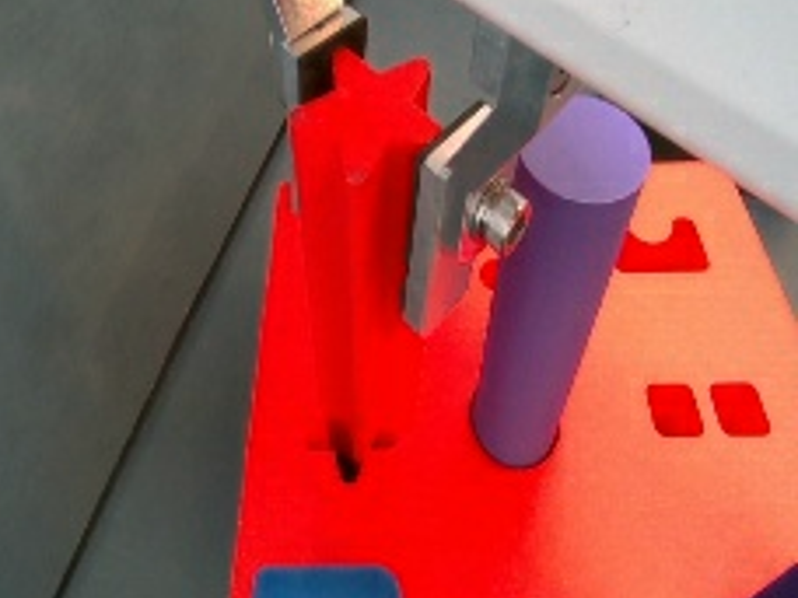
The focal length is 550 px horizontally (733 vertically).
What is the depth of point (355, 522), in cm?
20.5
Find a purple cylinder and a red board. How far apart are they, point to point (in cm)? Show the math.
Purple cylinder: at (582, 176), depth: about 13.5 cm
Red board: at (617, 561), depth: about 19.1 cm
Offset across the image: about 9.5 cm
Depth offset = 19.1 - 13.5 = 5.6 cm
Total distance = sqrt(offset across the image^2 + depth offset^2) = sqrt(9.5^2 + 5.6^2) = 11.0 cm
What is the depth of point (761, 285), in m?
0.238
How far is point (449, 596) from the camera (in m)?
0.190
